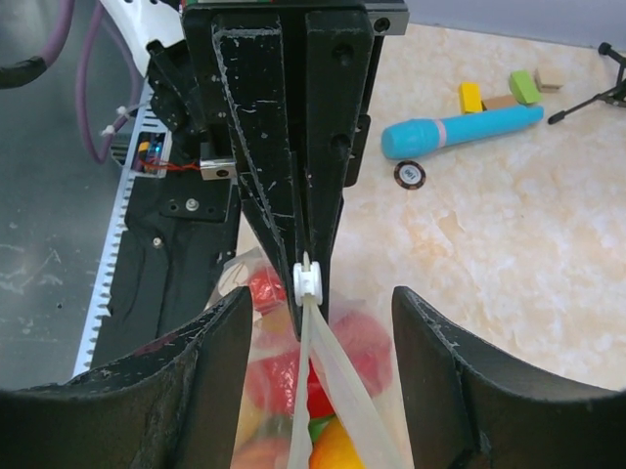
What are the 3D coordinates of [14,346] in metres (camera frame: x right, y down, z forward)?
(-0.275, 0.103, 0.399)

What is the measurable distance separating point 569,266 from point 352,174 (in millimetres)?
402

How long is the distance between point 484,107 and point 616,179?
0.662 ft

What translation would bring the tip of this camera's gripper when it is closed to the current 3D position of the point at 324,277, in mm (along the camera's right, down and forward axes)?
(1, -4, 23)

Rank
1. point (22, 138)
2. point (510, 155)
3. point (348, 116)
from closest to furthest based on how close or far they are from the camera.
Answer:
point (348, 116) → point (22, 138) → point (510, 155)

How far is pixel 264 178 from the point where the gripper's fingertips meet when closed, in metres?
0.048

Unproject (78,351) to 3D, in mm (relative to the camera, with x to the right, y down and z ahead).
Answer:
(-219, 109, 403)

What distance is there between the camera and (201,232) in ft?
1.513

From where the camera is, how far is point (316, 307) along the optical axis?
0.563 feet

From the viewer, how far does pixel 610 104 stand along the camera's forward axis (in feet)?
1.939

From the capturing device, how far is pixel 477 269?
0.475 m

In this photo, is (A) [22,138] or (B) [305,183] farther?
(A) [22,138]

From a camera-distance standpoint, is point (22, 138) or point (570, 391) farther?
point (22, 138)

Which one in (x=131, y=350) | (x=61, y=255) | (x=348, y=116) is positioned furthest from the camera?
(x=61, y=255)

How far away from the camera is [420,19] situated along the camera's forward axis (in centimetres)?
62.1

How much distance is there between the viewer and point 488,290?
0.466 metres

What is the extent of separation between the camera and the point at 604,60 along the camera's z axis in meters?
0.628

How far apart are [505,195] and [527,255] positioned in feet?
0.262

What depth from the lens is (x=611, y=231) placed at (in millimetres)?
512

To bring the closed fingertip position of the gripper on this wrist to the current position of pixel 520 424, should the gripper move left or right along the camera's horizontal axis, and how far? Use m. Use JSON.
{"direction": "right", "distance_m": 0.022}

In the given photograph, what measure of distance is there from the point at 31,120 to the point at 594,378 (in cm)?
68.6

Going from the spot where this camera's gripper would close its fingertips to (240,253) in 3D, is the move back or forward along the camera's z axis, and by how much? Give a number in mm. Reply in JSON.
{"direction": "forward", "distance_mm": 309}

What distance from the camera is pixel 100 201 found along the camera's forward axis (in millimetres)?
461

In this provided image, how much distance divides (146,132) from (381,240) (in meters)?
0.302

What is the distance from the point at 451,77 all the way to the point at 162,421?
613 mm

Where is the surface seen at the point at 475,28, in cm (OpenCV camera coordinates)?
(24.7, -31.2, 62.7)

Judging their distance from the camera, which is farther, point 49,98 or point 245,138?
point 49,98
